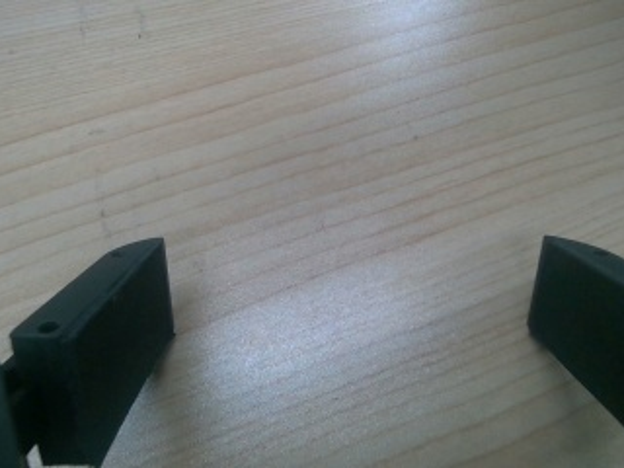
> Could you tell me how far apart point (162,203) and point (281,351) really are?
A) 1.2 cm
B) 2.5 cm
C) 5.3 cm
C)
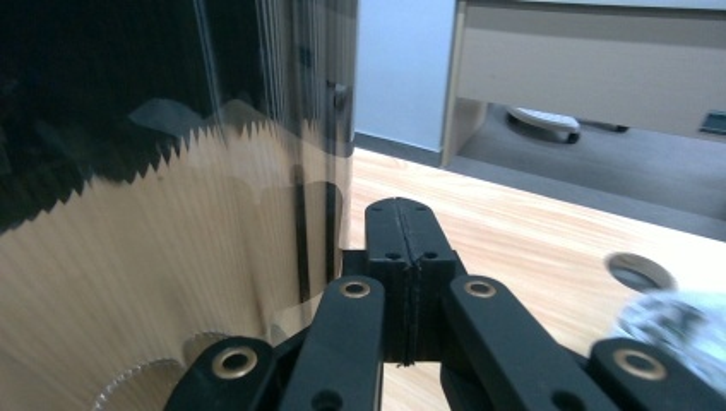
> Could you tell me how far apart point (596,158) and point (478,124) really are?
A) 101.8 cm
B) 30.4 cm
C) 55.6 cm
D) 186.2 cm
C)
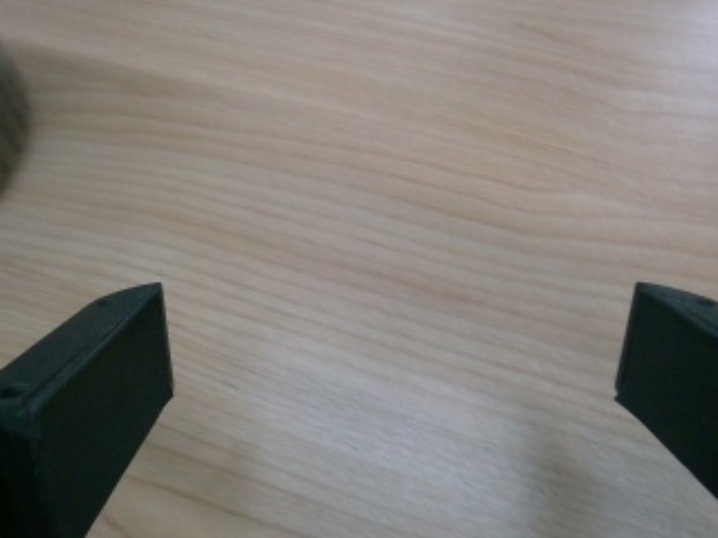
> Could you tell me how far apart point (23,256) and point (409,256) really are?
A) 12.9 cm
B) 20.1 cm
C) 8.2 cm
A)
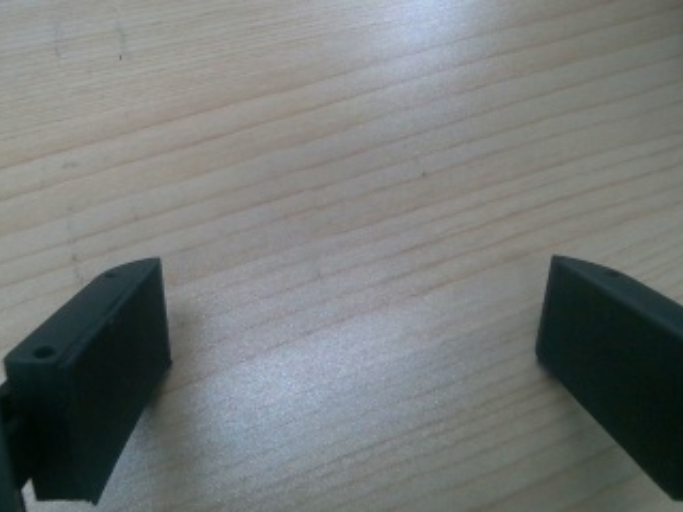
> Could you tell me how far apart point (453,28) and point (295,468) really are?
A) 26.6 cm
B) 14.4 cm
B)
